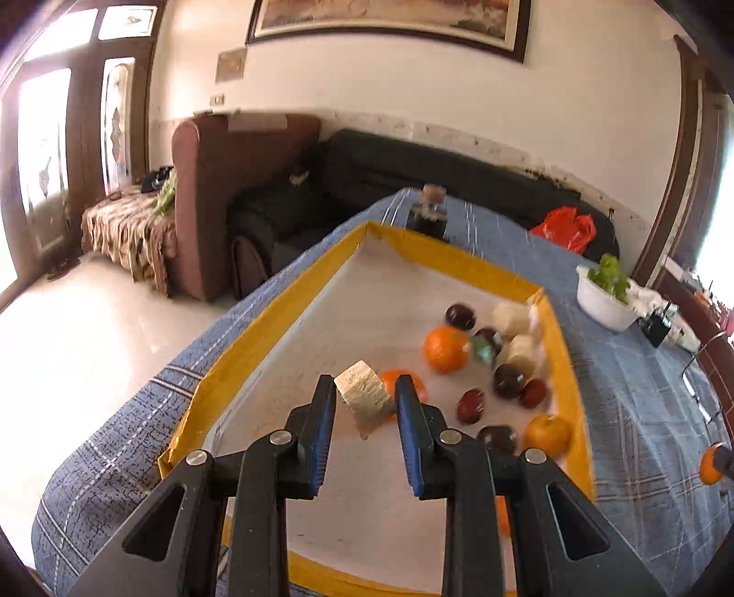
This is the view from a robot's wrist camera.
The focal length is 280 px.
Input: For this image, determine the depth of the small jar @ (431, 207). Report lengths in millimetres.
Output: Somewhere near 391 millimetres.
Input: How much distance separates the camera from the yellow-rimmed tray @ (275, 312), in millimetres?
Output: That's 181 millimetres.
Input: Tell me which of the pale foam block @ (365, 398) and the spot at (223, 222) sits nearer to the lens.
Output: Should be the pale foam block @ (365, 398).
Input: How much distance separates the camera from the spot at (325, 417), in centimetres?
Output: Close to 9.2 centimetres.
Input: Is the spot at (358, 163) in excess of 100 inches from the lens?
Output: no
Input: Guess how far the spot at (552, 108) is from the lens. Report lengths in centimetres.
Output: 105.0 centimetres, roughly.
